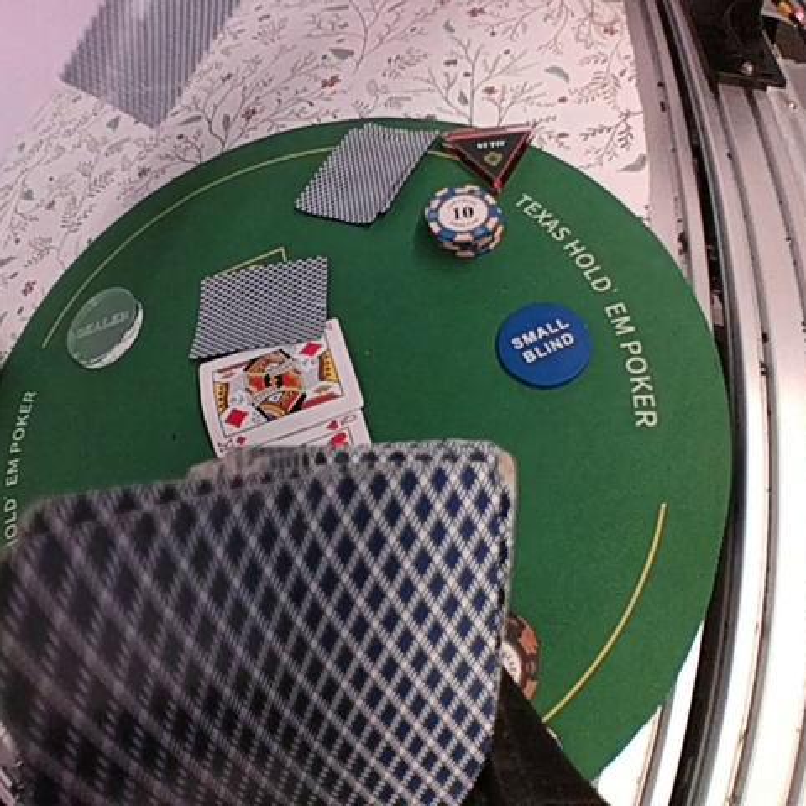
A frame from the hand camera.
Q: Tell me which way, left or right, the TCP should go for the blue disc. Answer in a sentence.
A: The answer is right.
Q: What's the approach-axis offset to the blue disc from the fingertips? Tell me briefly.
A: Approx. 20.0 cm.
